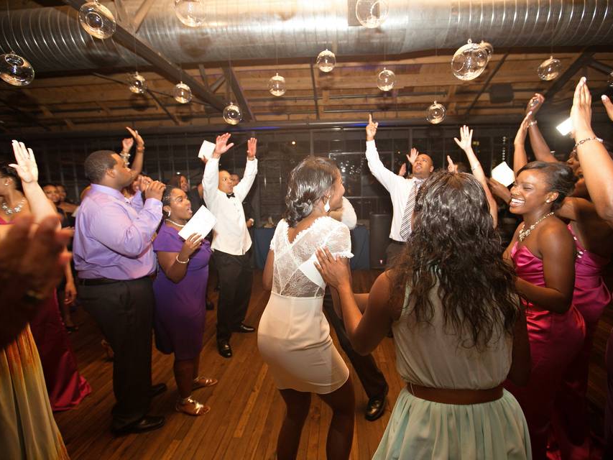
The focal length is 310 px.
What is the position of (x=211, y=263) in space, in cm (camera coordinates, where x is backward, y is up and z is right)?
(-560, -59, -166)

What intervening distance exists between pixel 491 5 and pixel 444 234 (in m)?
3.38

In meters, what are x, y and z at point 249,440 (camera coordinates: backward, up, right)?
(-2.19, -1.45, -0.39)

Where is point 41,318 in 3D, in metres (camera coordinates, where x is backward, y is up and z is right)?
(-2.49, -0.68, -2.03)

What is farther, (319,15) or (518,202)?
(319,15)

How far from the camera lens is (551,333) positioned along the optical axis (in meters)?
1.62

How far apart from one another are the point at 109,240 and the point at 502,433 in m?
2.21

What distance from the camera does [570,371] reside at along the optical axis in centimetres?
189

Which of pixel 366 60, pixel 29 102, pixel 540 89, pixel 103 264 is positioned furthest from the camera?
pixel 29 102

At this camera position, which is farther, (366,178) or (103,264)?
(366,178)

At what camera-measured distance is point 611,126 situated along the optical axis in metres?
6.89

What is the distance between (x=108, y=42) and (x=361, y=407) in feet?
14.7

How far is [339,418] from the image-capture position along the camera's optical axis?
1.60 meters

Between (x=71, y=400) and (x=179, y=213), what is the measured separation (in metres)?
1.79

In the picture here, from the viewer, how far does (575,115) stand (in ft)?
3.74

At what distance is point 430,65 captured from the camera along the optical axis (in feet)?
18.4

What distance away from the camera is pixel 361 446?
205 cm

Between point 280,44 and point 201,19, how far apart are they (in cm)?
112

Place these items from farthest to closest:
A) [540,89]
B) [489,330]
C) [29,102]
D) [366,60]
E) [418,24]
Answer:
[29,102]
[540,89]
[366,60]
[418,24]
[489,330]

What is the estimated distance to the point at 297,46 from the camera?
3.48 metres

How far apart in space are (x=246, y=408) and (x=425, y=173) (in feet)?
9.82

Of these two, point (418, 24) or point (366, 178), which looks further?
point (366, 178)

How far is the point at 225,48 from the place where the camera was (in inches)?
140
